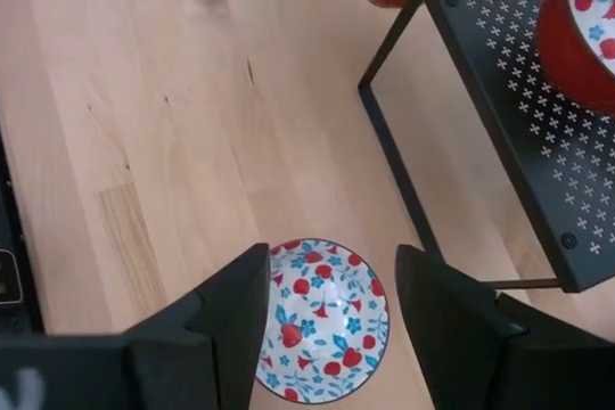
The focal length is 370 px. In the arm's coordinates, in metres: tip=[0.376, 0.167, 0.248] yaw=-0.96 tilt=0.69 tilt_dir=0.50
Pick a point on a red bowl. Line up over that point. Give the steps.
Red bowl: at (577, 73)
Where the gripper would land: (288, 308)
Gap right in the picture ≈ 0.146 m
Gap up in the picture ≈ 0.115 m
Picture right, in the arm's axes = (cos(yaw), sin(yaw)) = (cos(-0.96), sin(-0.96)) = (0.574, -0.819)
Picture up, in the arm's axes = (-sin(yaw), cos(yaw)) = (0.819, 0.574)
Move = gap right · picture right + gap up · picture up = 0.146 · (0.574, -0.819) + 0.115 · (0.819, 0.574) = (0.178, -0.054) m
Goal = tip + move = (0.376, 0.167) + (0.178, -0.054) = (0.554, 0.113) m
Length of the move = √(0.178² + (-0.054)²) = 0.186 m
Lined up before the move (within 0.02 m)? 0.186 ≥ 0.02, so no
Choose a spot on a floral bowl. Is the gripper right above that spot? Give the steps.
Floral bowl: at (327, 329)
Where the gripper would land: (288, 308)
Gap right in the picture ≈ 0.035 m
Gap up in the picture ≈ -0.018 m
Picture right, in the arm's axes = (cos(yaw), sin(yaw)) = (cos(-0.96), sin(-0.96)) = (0.574, -0.819)
Picture up, in the arm's axes = (-sin(yaw), cos(yaw)) = (0.819, 0.574)
Move = gap right · picture right + gap up · picture up = 0.035 · (0.574, -0.819) + (-0.018) · (0.819, 0.574) = (0.005, -0.039) m
Goal = tip + move = (0.376, 0.167) + (0.005, -0.039) = (0.381, 0.128) m
Length of the move = √(0.005² + (-0.039)²) = 0.039 m
Lined up (within 0.02 m)? 0.039 ≥ 0.02, so no
